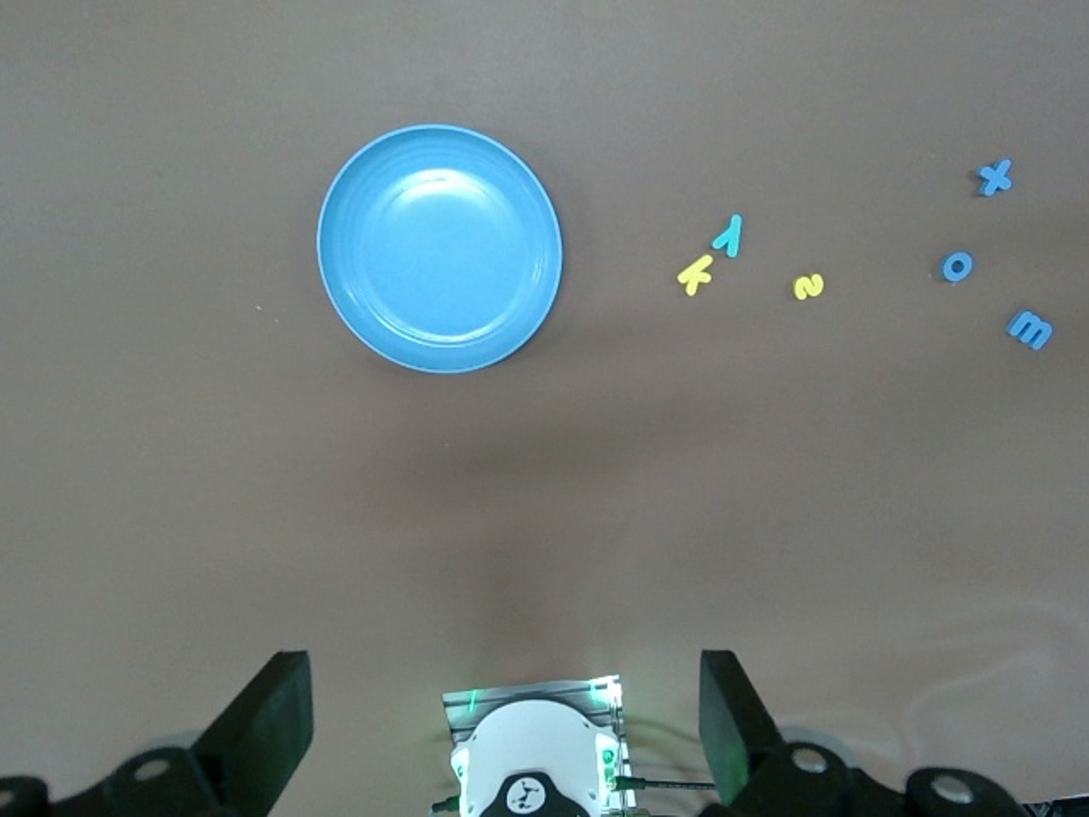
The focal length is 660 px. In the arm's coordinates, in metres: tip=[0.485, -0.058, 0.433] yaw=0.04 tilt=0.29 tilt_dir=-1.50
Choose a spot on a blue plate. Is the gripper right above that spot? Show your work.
Blue plate: at (439, 247)
Going straight down, the gripper lands at: (530, 303)
Gap right in the picture ≈ -0.074 m
Gap up in the picture ≈ 0.047 m
Picture right, in the arm's axes = (cos(yaw), sin(yaw)) = (cos(0.04), sin(0.04)) = (0.999, 0.040)
Picture up, in the arm's axes = (-sin(yaw), cos(yaw)) = (-0.040, 0.999)
Move = gap right · picture right + gap up · picture up = -0.074 · (0.999, 0.040) + 0.047 · (-0.040, 0.999) = (-0.076, 0.044) m
Target = tip + move = (0.485, -0.058) + (-0.076, 0.044) = (0.409, -0.014) m
Distance to move = √((-0.076)² + 0.044²) = 0.088 m
Lined up (within 0.02 m)? 0.088 ≥ 0.02, so no
